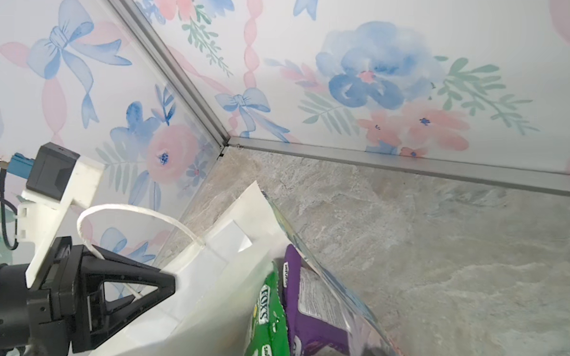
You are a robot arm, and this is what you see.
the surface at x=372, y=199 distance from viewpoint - 53.7 centimetres
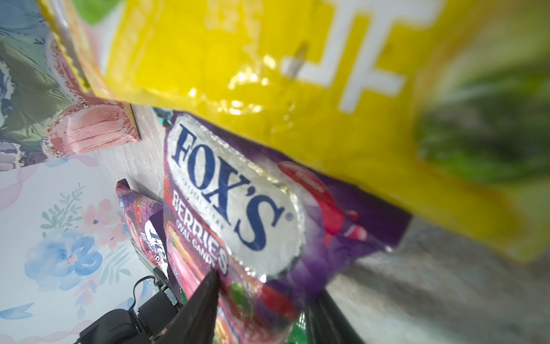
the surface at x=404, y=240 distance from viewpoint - 7.1 centimetres
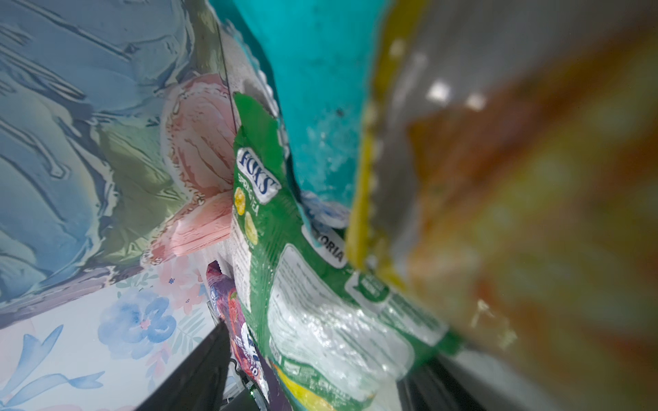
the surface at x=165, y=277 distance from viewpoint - 55.7 centimetres
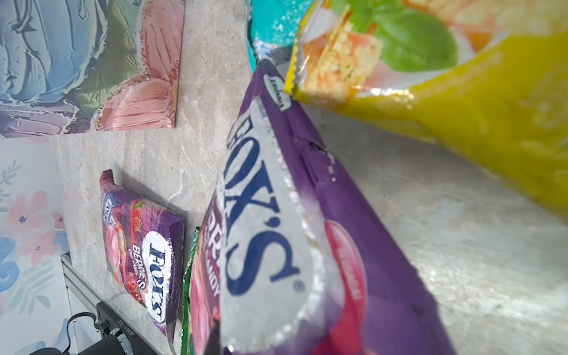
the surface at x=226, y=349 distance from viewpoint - 7.0 centimetres
